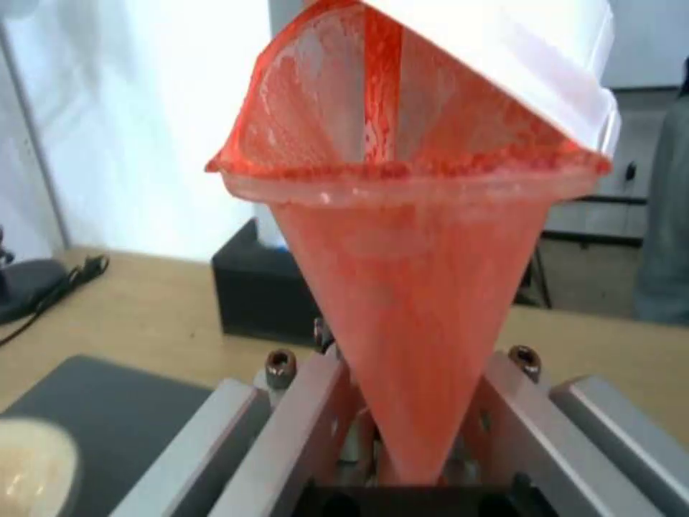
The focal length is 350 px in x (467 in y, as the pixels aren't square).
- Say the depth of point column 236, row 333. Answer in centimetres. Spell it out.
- fifty-one centimetres
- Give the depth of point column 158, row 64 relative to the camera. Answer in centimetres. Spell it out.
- sixty centimetres
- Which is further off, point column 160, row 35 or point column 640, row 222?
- point column 640, row 222
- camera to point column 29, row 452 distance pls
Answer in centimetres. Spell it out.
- twenty-nine centimetres
